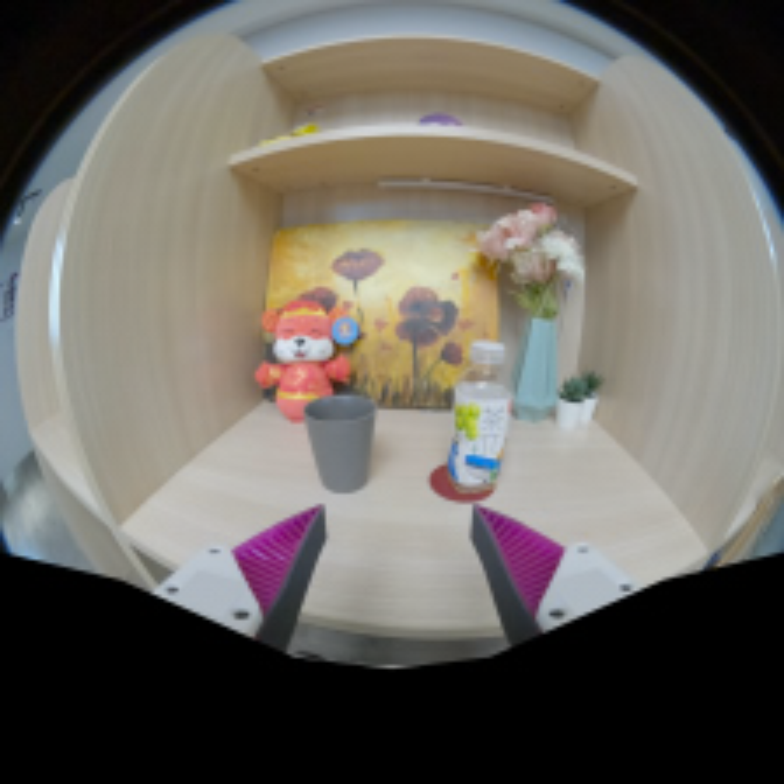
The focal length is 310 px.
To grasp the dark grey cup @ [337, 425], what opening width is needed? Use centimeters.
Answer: 6.3 cm
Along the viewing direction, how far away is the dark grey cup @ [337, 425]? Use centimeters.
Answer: 31.7 cm
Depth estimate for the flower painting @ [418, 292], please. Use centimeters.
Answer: 58.9 cm
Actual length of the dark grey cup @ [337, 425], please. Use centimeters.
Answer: 12.2 cm
